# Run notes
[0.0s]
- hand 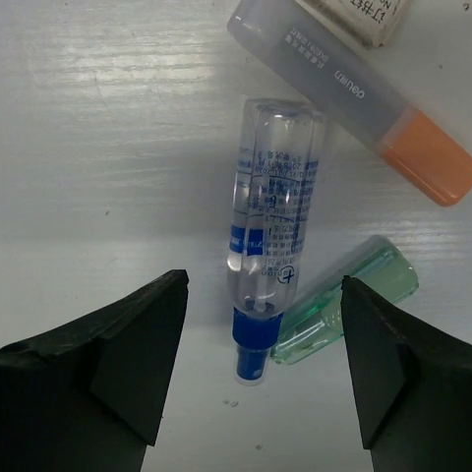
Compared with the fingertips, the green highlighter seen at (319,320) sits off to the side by 0.03 meters to the right.
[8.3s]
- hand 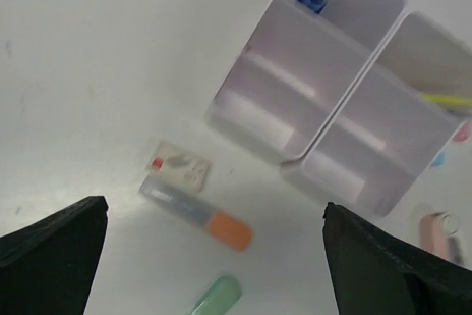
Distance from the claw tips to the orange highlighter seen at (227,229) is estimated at 0.24 meters.
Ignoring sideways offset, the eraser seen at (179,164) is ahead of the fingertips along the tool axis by 0.16 meters.
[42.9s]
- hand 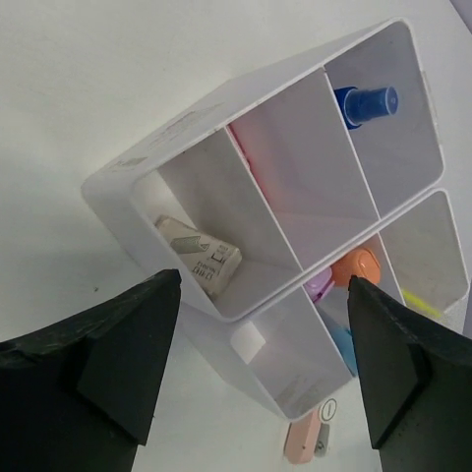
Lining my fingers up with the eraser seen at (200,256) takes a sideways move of 0.04 meters to the left.
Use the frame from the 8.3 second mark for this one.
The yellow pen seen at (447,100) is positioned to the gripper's right.
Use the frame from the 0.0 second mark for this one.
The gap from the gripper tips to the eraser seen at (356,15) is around 0.10 meters.
